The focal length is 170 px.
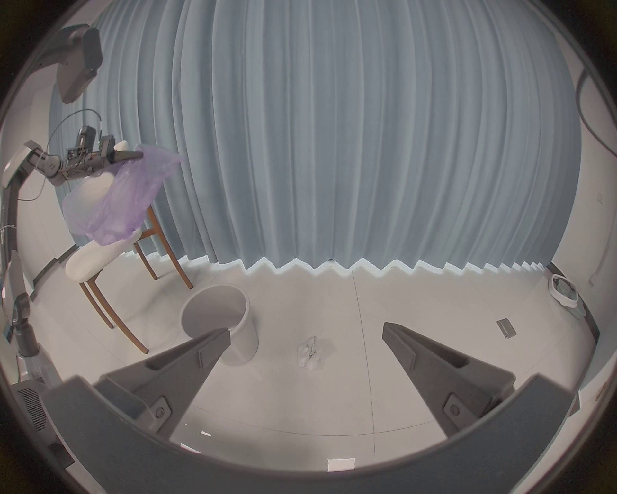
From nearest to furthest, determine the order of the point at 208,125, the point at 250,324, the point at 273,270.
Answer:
the point at 250,324 → the point at 208,125 → the point at 273,270

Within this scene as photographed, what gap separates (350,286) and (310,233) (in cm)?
32.5

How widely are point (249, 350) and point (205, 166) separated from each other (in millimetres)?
811

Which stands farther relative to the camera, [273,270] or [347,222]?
[273,270]

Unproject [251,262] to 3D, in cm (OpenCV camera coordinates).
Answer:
(-32.7, 8.4, 92.9)

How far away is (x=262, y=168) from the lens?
26.78 inches

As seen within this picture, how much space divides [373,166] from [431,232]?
1.469 ft

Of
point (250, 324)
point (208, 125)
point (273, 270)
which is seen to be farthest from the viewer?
point (273, 270)

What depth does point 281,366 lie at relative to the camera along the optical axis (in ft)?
1.618

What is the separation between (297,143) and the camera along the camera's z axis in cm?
62.4

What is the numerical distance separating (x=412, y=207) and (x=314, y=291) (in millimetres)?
603

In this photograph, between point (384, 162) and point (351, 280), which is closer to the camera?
point (384, 162)

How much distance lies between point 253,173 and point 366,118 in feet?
1.766

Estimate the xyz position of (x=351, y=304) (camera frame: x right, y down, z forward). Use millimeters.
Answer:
(195, 249, 699)

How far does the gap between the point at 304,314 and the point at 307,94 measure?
2.835 feet

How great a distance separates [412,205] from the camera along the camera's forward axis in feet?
2.178

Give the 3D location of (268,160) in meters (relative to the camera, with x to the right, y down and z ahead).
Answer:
(-0.161, -0.353, 0.622)

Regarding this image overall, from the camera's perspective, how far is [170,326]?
0.596 meters

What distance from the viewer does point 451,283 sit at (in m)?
0.714

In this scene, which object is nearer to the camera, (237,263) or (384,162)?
(384,162)

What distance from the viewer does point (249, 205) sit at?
2.589 ft

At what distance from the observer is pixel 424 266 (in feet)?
2.808

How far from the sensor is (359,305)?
0.689 meters
